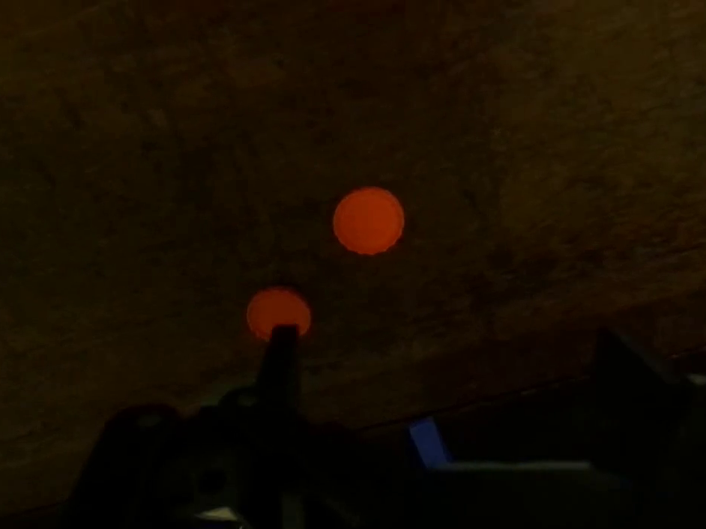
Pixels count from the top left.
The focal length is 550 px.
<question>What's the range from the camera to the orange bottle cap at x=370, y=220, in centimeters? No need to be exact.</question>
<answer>24 cm</answer>
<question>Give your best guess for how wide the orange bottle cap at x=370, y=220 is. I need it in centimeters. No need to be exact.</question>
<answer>3 cm</answer>
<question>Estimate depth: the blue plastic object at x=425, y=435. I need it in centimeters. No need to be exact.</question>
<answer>31 cm</answer>
